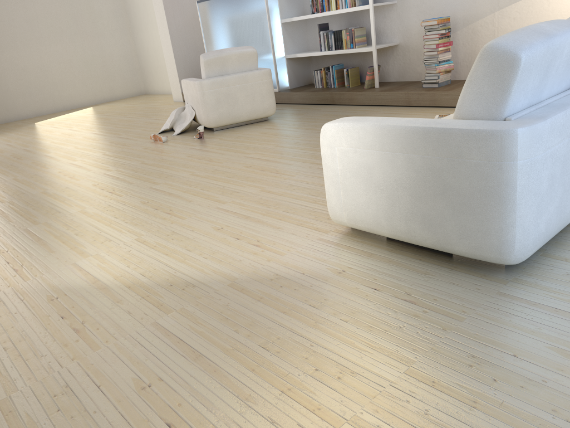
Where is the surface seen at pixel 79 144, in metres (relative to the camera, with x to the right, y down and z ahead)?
(-2.51, -0.85, 6.05)

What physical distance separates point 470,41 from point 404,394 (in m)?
4.93

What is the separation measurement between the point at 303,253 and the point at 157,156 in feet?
9.53

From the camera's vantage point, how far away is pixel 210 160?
428 centimetres

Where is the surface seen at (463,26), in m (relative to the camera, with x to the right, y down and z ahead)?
(1.94, -2.03, 5.34)

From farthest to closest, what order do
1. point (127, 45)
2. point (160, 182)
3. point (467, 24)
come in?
point (127, 45) > point (467, 24) > point (160, 182)

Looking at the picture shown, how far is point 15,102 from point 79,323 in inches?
372

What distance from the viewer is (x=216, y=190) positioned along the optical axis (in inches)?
134

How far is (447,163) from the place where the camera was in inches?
70.5

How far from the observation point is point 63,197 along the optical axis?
12.5ft

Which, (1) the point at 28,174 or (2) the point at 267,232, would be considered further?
(1) the point at 28,174

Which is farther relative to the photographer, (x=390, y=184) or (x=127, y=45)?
(x=127, y=45)

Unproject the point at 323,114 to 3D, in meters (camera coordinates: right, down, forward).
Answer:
(0.44, -1.14, 5.66)

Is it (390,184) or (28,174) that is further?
(28,174)

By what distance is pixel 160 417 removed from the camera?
1.40 metres

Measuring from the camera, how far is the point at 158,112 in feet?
26.2

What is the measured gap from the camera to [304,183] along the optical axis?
3.29m

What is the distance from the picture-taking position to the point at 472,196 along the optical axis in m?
1.76

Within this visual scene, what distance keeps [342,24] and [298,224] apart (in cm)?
475

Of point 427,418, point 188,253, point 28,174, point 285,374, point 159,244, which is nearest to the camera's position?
point 427,418

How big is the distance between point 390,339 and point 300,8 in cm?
627

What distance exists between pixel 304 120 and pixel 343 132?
345cm

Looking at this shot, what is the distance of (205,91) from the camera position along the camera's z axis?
5.36 m
